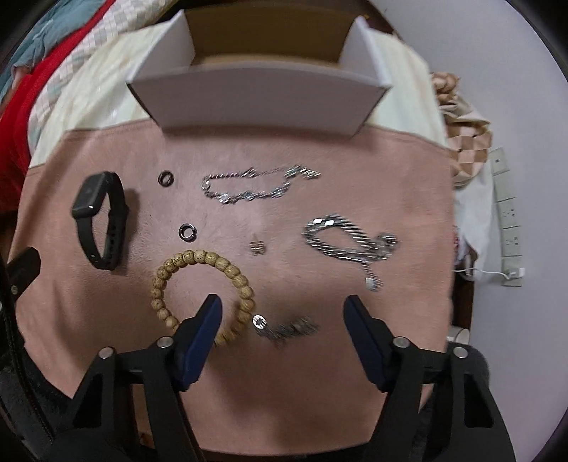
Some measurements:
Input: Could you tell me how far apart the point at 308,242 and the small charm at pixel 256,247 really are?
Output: roughly 1.5 inches
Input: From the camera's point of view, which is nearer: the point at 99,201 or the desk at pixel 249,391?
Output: the point at 99,201
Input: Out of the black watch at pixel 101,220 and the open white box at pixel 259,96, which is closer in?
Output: the open white box
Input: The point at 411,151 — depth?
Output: roughly 7.2 inches
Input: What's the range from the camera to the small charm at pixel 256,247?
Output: roughly 6.4 inches
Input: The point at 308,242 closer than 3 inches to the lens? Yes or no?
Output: no
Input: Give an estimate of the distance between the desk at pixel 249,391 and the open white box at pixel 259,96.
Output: roughly 9.0 inches
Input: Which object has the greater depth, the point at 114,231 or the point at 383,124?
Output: the point at 383,124
